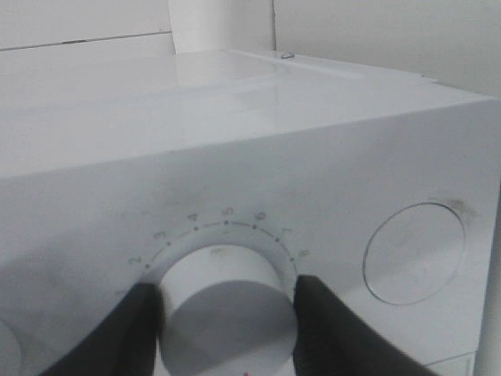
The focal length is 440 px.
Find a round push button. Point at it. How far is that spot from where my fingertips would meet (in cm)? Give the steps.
Where the fingertips would meet: at (235, 347), depth ≈ 11.6 cm
Round push button: at (412, 253), depth ≈ 13.8 cm
Ahead = object depth - fingertip depth = 13.8 - 11.6 = 2.2 cm
Right of the fingertips ≈ 5.5 cm
Down from the fingertips ≈ -2.2 cm
Total distance = √(ahead² + right² + down²) = √(2.2² + 5.5² + (-2.2)²) = 6.3 cm
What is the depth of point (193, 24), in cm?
69.9
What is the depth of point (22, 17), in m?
0.737
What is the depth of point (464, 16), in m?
0.163
